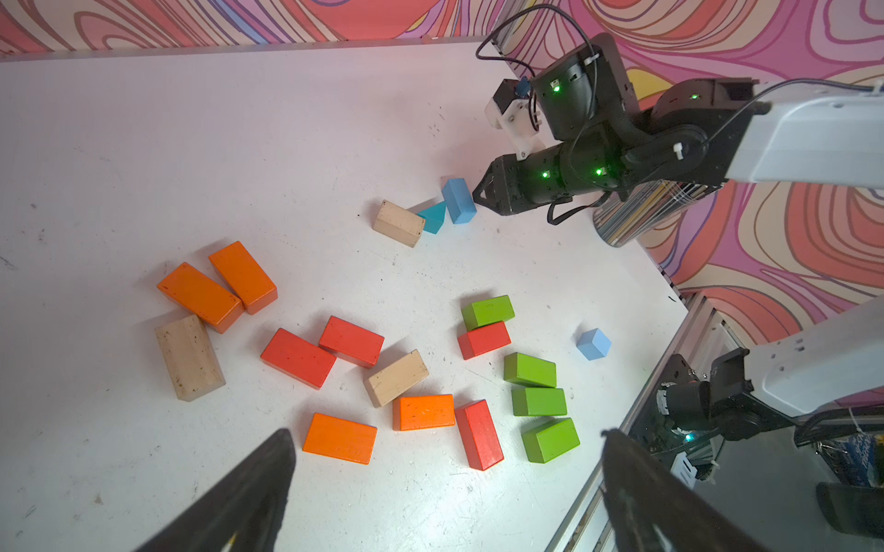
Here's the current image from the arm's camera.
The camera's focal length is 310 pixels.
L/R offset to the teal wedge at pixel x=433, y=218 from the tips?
left 1.4cm
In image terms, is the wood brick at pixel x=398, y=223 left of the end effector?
yes
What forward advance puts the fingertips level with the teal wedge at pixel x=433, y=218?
around 33.7cm
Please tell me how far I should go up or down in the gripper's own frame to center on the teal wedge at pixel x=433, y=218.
down 4.0cm
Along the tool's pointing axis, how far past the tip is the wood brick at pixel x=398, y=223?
around 30.9cm
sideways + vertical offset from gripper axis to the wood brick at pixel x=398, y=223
left 5.6cm and down 3.8cm
